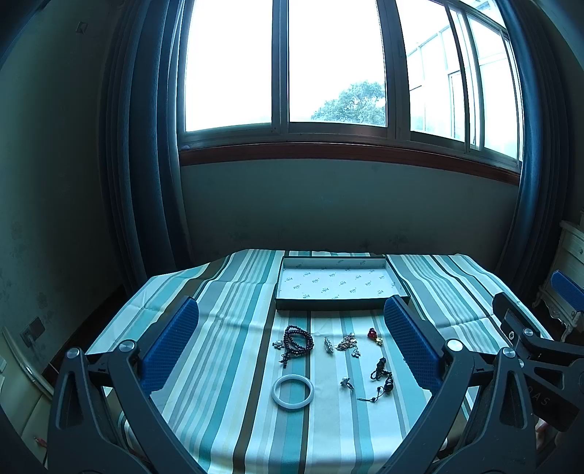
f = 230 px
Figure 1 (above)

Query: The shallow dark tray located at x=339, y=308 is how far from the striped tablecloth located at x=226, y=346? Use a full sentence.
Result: The direct distance between the striped tablecloth located at x=226, y=346 and the shallow dark tray located at x=339, y=308 works out to 26.0cm.
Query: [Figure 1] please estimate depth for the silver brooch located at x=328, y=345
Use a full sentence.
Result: The silver brooch located at x=328, y=345 has a depth from the camera of 38.5cm.
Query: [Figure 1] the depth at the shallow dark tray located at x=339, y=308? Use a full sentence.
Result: The shallow dark tray located at x=339, y=308 lies at roughly 48.6cm from the camera.
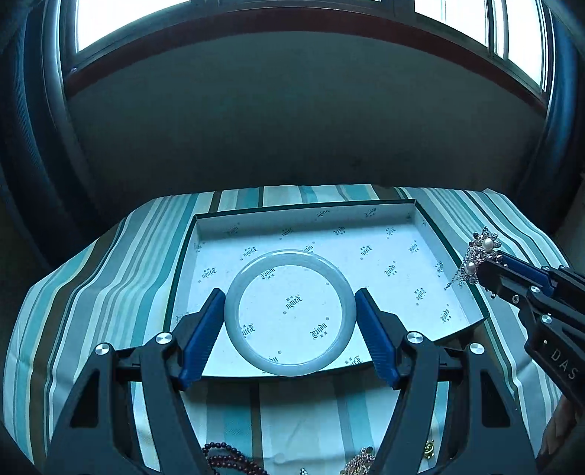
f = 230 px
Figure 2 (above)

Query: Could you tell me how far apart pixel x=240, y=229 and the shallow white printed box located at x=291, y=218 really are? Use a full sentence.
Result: Pixel x=240, y=229 and the shallow white printed box located at x=291, y=218 are 7.1cm apart.
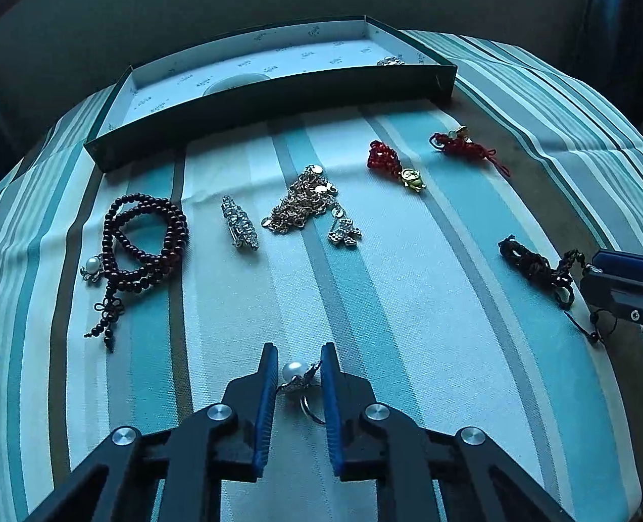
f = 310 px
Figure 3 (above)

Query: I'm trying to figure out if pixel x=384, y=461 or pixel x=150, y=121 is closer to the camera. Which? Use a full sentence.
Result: Measured from the camera, the closer of pixel x=384, y=461 and pixel x=150, y=121 is pixel x=384, y=461.
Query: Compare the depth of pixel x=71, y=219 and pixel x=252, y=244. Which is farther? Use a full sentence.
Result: Checking pixel x=71, y=219 against pixel x=252, y=244, the farther from the camera turns out to be pixel x=71, y=219.
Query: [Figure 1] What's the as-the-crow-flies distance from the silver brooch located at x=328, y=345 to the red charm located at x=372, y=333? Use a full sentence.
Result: The vector from the silver brooch located at x=328, y=345 to the red charm located at x=372, y=333 has a length of 9.4cm.
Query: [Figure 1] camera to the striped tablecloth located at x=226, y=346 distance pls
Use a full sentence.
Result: The striped tablecloth located at x=226, y=346 lies at roughly 38.7cm from the camera.
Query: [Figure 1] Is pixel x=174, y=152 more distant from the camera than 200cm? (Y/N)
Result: N
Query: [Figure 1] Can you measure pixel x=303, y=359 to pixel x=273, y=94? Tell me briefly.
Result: Straight-line distance, pixel x=303, y=359 to pixel x=273, y=94: 99.7cm.
